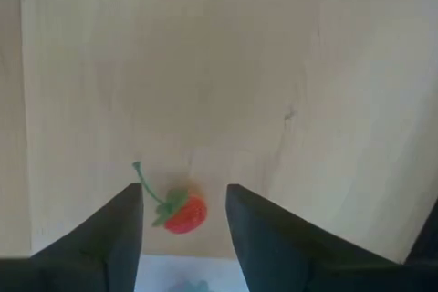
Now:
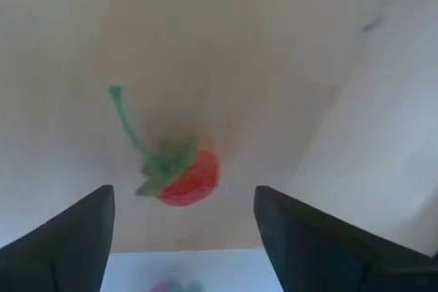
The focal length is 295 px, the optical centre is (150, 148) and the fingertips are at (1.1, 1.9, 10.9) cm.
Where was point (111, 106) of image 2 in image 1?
[134, 173]
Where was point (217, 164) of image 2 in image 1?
[203, 205]
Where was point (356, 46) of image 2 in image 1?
[282, 127]
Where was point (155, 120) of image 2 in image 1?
[162, 179]
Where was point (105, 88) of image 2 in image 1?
[130, 163]
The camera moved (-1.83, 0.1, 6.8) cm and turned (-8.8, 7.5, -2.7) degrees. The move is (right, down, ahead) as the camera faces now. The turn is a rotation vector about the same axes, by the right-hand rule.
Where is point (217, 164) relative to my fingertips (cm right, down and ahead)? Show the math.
Match in image 1: (203, 205)
Lens distortion: small
Without the rotation = (203, 205) rotated by (8.8, -7.5, 2.7) degrees = (162, 160)
Parallax in x = 162 - 217 = -55 px
Pixels from centre = 162 - 150 = 12 px
Depth = (focal length * move right - pixels from centre * move ahead) / parallax = (295 * (-1.83) - 12 * 6.8) / (-55) = (-539.85 - 81.6) / (-55) = -621.45 / (-55) = 11.3 cm
Right of the camera = (x - centre x) * depth / focal length = (217 - 150) * 11.3 / 295 = 2.6 cm
Down from the camera = (y - centre y) * depth / focal length = (164 - 148) * 11.3 / 295 = 0.6 cm
From the fingertips = (right, down, depth) - fingertips = (2.6, 0.6, 11.3) - (1.1, 1.9, 10.9) = (1.5, -1.3, 0.4) cm
Between the fingers? maybe
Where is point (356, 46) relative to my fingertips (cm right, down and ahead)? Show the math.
Match in image 1: (282, 127)
Lens distortion: small
Without the rotation = (282, 127) rotated by (8.8, -7.5, 2.7) degrees = (242, 88)
Parallax in x = 242 - 356 = -114 px
Pixels from centre = 242 - 150 = 92 px
Depth = (focal length * move right - pixels from centre * move ahead) / parallax = (295 * (-1.83) - 92 * 6.8) / (-114) = (-539.85 - 625.6) / (-114) = -1165.45 / (-114) = 10.2 cm
Right of the camera = (x - centre x) * depth / focal length = (356 - 150) * 10.2 / 295 = 7.1 cm
Down from the camera = (y - centre y) * depth / focal length = (46 - 148) * 10.2 / 295 = -3.5 cm
From the fingertips = (right, down, depth) - fingertips = (7.1, -3.5, 10.2) - (1.1, 1.9, 10.9) = (6.0, -5.4, -0.7) cm
Between the fingers? no
